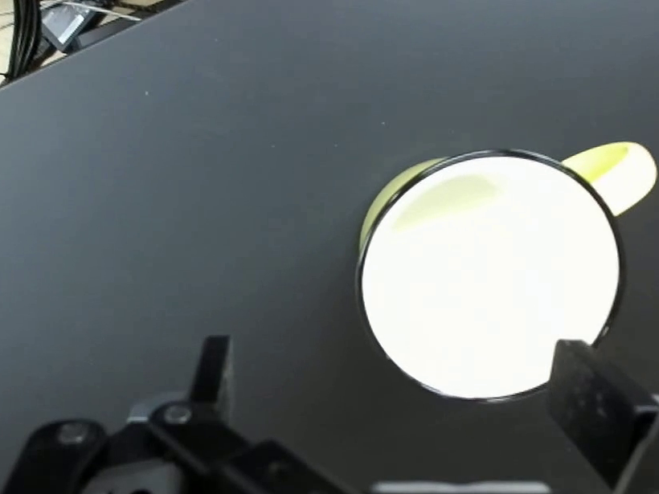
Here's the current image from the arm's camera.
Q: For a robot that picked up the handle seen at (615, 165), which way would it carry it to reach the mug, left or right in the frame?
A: Left
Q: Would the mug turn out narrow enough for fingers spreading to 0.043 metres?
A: No
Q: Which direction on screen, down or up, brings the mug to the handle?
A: Up
